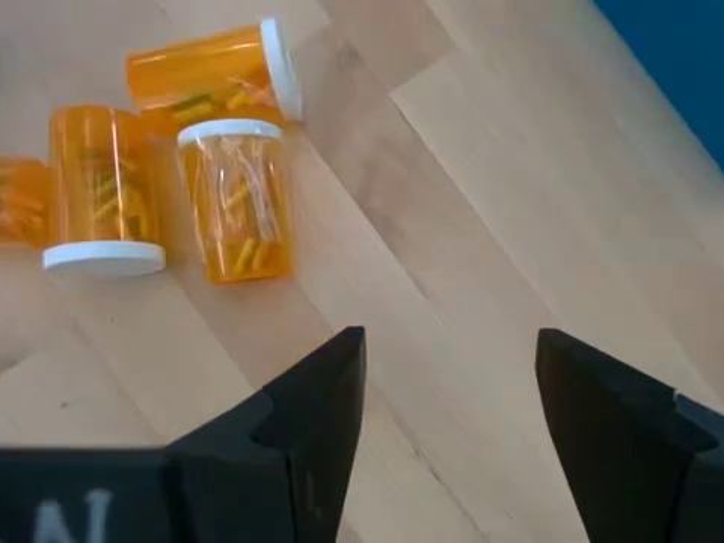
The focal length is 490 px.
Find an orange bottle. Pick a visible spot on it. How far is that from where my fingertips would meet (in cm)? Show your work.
Where the fingertips would meet: pixel (453, 356), depth ~ 10.9 cm
Orange bottle: pixel (220, 76), depth ~ 20.8 cm
Ahead = object depth - fingertip depth = 20.8 - 10.9 = 9.9 cm
Right of the fingertips ~ -9.0 cm
Down from the fingertips ~ -10.3 cm
Straight-line distance = sqrt(ahead**2 + right**2 + down**2) = sqrt(9.9**2 + (-9.0)**2 + (-10.3)**2) = 16.9 cm
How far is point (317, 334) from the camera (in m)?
0.236
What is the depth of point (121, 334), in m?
0.227
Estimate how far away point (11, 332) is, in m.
0.222
